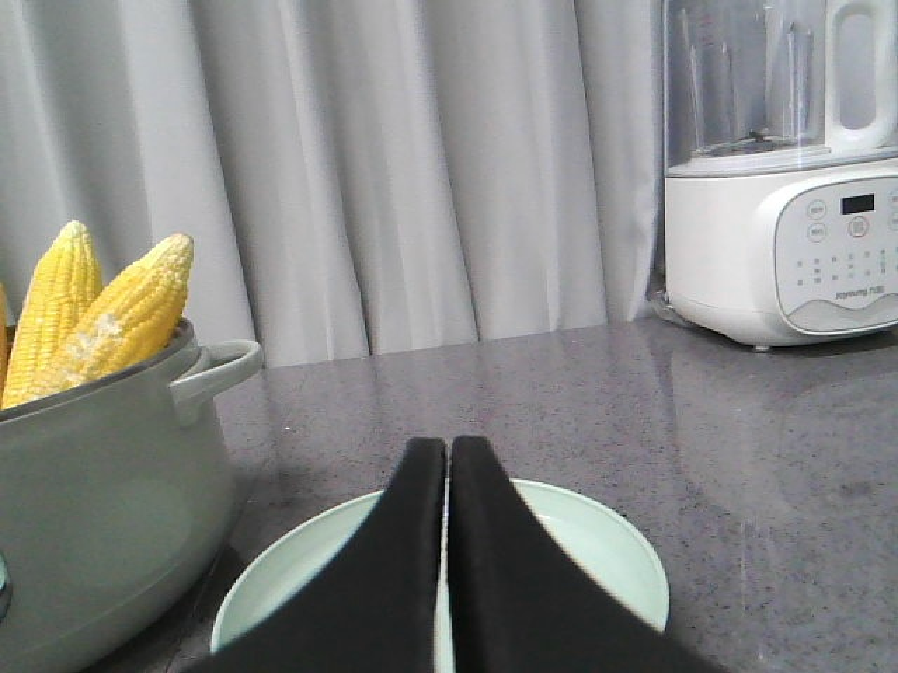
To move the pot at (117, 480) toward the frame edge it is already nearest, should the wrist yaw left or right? right
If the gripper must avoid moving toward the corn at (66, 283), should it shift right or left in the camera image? right
